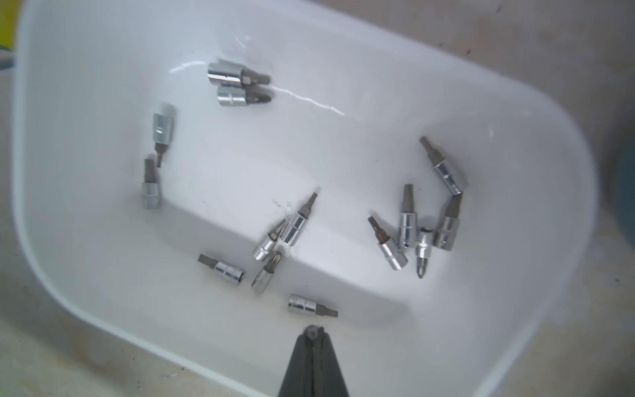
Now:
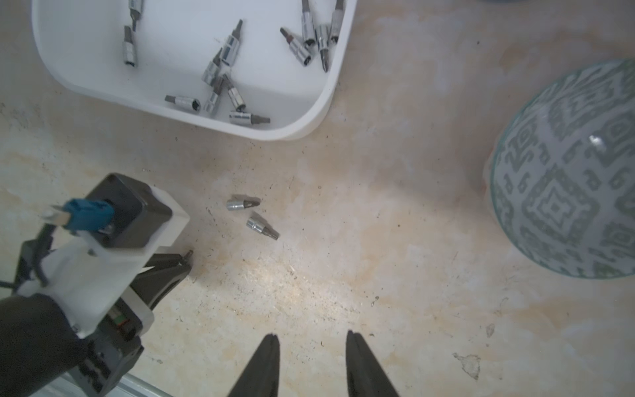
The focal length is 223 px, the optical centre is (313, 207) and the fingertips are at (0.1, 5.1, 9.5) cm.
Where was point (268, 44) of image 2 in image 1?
[349, 228]
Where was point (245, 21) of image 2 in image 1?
[319, 192]
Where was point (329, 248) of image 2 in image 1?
out of view
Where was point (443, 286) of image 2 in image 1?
out of view
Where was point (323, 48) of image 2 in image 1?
[424, 257]
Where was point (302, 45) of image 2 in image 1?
[398, 250]
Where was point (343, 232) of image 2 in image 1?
out of view
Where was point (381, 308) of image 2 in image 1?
out of view
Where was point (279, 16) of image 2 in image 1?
[368, 196]
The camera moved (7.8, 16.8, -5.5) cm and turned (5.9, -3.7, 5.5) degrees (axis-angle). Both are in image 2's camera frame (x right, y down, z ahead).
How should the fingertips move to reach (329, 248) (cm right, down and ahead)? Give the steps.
In image 1: out of view, so can't triangulate
Depth ~ 22.0 cm
Right of the camera ~ 1.6 cm
Down from the camera ~ 3.7 cm
From the fingertips = (right, down, depth) - fingertips = (1.6, 3.7, 22.0) - (0.1, 5.1, 9.5) = (1.5, -1.4, 12.5) cm
Between the fingers? no
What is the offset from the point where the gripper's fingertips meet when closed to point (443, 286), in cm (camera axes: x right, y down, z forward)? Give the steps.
In image 1: out of view, so can't triangulate
Depth ~ 20.4 cm
Right of the camera ~ 12.0 cm
Down from the camera ~ 6.7 cm
From the fingertips = (right, down, depth) - fingertips = (12.0, 6.7, 20.4) - (0.1, 5.1, 9.5) = (11.9, 1.6, 10.9) cm
Between the fingers? no
